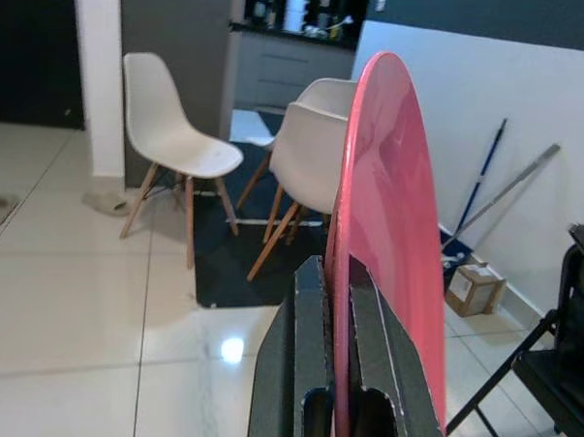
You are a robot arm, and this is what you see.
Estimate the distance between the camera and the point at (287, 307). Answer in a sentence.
The distance between the lens and the point at (287, 307) is 3.3 inches.
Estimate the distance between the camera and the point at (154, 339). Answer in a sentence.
The distance between the lens and the point at (154, 339) is 41.1 inches.
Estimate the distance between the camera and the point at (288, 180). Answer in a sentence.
The distance between the lens and the point at (288, 180) is 48.0 inches.
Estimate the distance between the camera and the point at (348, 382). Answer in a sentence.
The distance between the lens and the point at (348, 382) is 2.8 inches.
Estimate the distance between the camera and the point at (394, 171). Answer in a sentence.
The distance between the lens and the point at (394, 171) is 7.1 inches.
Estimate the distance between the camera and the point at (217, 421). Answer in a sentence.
The distance between the lens and the point at (217, 421) is 35.0 inches.
